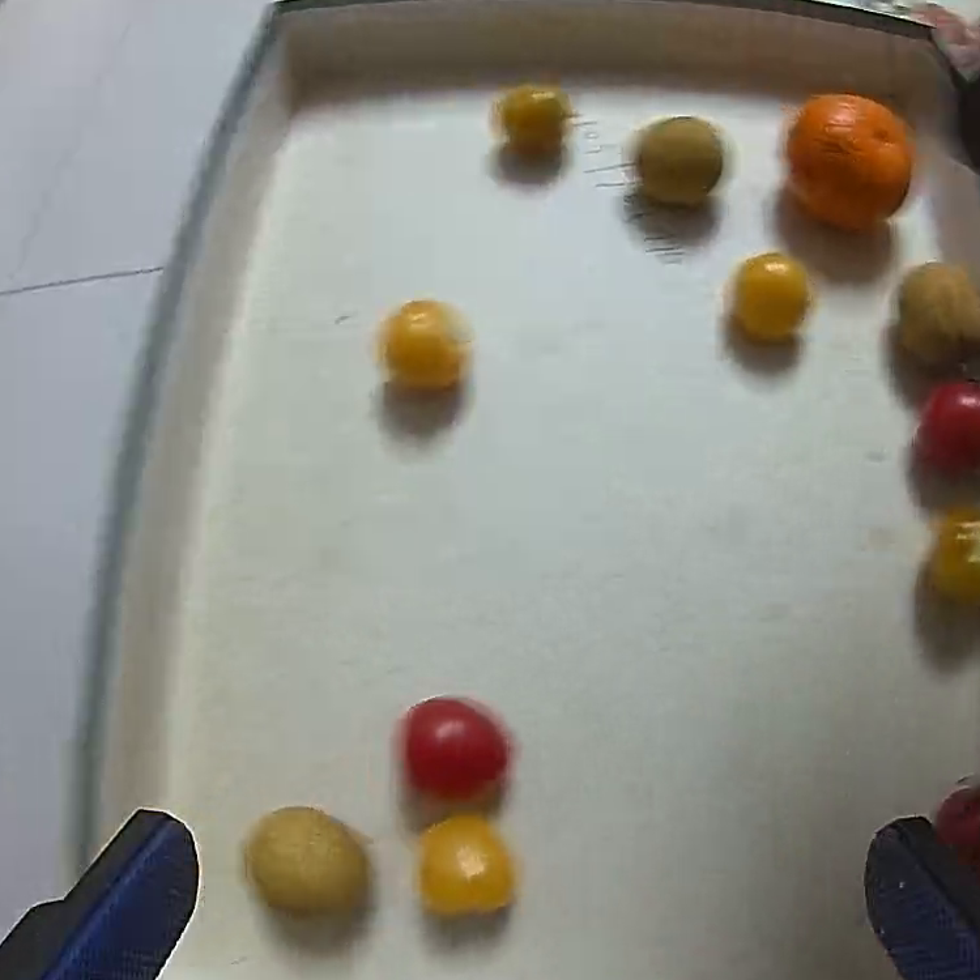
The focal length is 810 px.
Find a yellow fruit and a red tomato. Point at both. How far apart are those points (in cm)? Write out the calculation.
Yellow fruit: pixel (464, 865), depth ≈ 15.9 cm
Red tomato: pixel (456, 753), depth ≈ 16.1 cm
Gap in the image plane ≈ 2.4 cm
Depth gap = 16.1 − 15.9 = 0.2 cm
Total distance = √(gap in the image plane² + depth gap²) = √(2.4² + 0.2²) = 2.4 cm
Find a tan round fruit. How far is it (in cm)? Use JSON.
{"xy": [305, 859], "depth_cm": 15.6}
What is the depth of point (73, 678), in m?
0.81
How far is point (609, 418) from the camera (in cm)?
19.4
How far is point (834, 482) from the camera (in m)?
0.19
